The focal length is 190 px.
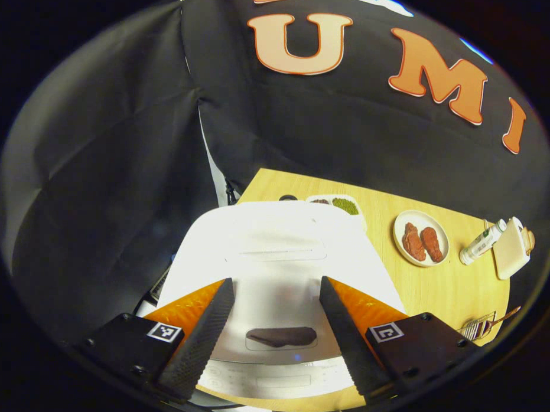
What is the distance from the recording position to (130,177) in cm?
47.6

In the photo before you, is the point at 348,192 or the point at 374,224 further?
the point at 348,192

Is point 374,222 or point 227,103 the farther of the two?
point 227,103

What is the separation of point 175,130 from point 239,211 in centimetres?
59.7

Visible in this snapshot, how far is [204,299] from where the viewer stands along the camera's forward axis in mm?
110

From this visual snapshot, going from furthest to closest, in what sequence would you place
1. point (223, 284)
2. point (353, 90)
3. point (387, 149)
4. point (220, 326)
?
point (387, 149) > point (353, 90) > point (223, 284) > point (220, 326)

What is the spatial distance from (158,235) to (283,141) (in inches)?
26.43

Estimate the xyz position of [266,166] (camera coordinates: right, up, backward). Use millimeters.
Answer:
(-36, 199, -811)

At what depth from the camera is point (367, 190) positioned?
0.59 metres

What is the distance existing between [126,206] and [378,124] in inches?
33.57

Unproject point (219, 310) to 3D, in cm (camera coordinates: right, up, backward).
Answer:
(-4.0, -8.4, -11.0)

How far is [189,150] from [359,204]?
72.6 cm

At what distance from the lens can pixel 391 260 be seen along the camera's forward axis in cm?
38.5

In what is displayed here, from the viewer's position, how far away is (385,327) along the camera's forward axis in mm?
61

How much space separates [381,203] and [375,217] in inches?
3.27

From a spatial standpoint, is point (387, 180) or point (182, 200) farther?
point (182, 200)

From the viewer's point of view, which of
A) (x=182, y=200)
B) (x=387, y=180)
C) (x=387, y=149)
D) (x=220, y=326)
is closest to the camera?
(x=220, y=326)

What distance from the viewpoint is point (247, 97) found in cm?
59.0

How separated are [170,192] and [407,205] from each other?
0.91m

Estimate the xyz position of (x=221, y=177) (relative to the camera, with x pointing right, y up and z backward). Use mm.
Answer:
(-300, 185, -1026)

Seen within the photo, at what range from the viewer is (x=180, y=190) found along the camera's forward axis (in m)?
0.77

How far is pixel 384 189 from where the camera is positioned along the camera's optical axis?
2.031 ft

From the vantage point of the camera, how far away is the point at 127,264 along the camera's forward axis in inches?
19.68
